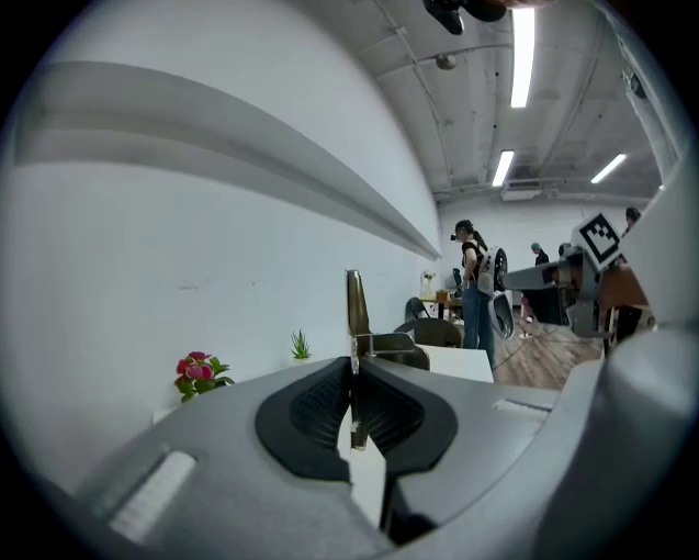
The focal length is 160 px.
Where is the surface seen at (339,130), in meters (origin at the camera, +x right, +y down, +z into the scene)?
(-0.041, -0.611, 0.533)

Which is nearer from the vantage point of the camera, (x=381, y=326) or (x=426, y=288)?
(x=381, y=326)

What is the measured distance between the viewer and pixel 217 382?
263 millimetres

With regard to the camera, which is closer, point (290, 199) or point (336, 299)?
point (290, 199)

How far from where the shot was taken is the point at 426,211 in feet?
7.276

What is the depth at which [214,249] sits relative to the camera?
1.172ft

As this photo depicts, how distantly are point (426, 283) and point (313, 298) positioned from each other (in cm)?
212.3

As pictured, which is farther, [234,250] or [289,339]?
[289,339]

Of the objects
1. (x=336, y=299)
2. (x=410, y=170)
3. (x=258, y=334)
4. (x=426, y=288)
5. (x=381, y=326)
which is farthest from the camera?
(x=426, y=288)

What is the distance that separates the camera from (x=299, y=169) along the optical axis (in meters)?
0.567

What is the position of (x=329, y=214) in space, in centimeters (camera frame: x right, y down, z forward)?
(-9.1, -30.3, 73.0)

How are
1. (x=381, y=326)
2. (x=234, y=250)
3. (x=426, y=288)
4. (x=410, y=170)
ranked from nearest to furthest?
(x=234, y=250)
(x=381, y=326)
(x=410, y=170)
(x=426, y=288)

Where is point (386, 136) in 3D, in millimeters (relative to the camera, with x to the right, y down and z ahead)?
(292, -1122, 1032)

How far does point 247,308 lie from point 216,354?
0.504 feet

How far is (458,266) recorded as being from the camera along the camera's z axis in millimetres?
4102

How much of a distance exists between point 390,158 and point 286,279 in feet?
3.710

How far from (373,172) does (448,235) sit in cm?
442.5

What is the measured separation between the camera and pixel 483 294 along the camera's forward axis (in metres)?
1.284

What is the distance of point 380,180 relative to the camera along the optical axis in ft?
2.720

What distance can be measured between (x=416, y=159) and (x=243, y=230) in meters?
2.771

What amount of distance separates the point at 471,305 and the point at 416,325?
0.612 metres

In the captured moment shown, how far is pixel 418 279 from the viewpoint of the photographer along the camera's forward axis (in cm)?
223.6

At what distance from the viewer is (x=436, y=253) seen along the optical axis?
10.680 feet
